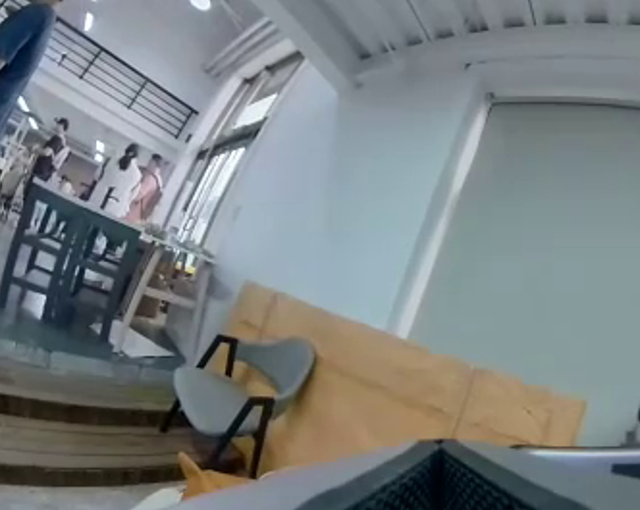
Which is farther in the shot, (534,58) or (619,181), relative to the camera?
(534,58)

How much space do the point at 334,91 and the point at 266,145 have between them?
821 millimetres

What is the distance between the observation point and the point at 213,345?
1.456 metres

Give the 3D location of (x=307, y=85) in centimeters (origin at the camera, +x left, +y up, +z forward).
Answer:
(21.2, 171.3, 292.7)

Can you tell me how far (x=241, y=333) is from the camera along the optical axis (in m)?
1.845

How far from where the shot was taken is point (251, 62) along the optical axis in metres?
5.532

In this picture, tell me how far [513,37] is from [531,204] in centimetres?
105.9

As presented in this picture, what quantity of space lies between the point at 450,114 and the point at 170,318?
2.651m

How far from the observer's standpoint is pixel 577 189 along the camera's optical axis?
993mm

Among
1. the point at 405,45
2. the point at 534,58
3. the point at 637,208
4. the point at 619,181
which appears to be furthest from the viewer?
the point at 405,45

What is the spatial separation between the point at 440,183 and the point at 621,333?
3.570 feet

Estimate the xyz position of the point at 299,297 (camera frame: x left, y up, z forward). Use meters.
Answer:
(0.119, -0.238, 1.710)

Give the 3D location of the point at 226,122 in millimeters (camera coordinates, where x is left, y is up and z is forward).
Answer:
(1871, 2508, 5725)

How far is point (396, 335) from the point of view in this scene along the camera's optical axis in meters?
1.263

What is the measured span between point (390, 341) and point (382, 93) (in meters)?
1.753

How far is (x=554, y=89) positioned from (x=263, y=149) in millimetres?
2491

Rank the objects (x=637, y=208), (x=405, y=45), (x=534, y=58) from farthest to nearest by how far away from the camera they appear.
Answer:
(x=405, y=45) → (x=534, y=58) → (x=637, y=208)

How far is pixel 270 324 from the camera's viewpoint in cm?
170.2

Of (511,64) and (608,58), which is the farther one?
(511,64)

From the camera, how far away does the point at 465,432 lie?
81.1cm

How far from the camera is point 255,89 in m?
5.540

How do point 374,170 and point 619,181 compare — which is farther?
point 374,170

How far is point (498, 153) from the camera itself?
53.60 inches
